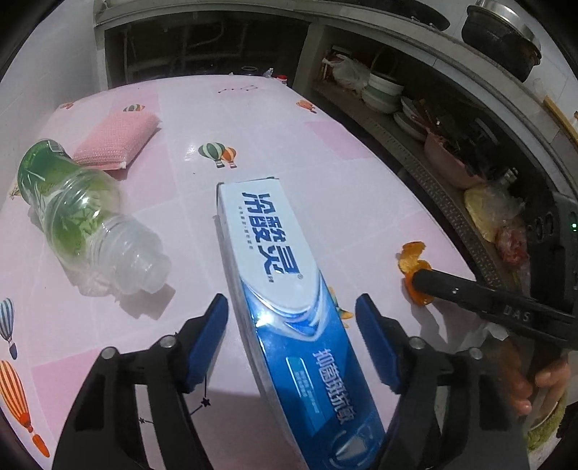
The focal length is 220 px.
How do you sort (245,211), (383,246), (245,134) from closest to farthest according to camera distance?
(245,211)
(383,246)
(245,134)

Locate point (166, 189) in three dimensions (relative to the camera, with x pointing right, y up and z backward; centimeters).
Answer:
(-11.3, 4.9, -17.9)

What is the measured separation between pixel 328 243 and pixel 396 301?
78 millimetres

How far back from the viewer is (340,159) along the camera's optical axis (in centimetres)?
26.2

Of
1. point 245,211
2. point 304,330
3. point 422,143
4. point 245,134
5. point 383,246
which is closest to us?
point 304,330

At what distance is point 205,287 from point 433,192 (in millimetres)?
695

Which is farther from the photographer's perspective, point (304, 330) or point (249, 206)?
point (249, 206)

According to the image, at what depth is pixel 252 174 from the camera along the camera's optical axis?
212 mm

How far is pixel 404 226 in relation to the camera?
225 mm

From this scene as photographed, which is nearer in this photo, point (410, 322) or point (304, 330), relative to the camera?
point (304, 330)

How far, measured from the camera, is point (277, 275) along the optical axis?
116mm

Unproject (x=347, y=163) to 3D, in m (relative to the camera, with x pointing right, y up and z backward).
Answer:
(0.074, 0.099, -0.262)

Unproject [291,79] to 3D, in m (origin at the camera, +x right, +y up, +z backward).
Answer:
(0.014, 0.958, -1.048)

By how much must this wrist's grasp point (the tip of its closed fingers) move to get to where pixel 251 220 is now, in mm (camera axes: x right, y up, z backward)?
(-22, 48, -1)

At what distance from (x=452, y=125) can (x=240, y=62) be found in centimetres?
122.6

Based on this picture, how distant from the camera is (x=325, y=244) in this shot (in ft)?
0.607

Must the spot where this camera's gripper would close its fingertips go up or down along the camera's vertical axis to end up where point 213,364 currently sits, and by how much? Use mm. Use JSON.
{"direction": "down", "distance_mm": 40}

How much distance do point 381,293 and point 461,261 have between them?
153 mm

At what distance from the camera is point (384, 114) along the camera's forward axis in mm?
747

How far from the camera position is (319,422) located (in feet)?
0.248

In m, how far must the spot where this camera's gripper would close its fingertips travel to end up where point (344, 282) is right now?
0.058

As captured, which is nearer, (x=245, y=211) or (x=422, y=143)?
(x=245, y=211)

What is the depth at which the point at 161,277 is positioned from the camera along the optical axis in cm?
10.5

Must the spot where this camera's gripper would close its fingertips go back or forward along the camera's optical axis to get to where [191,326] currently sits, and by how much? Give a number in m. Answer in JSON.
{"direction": "back", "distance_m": 0.046}

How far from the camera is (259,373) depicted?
0.112 metres

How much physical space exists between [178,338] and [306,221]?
144 millimetres

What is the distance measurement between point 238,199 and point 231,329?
84mm
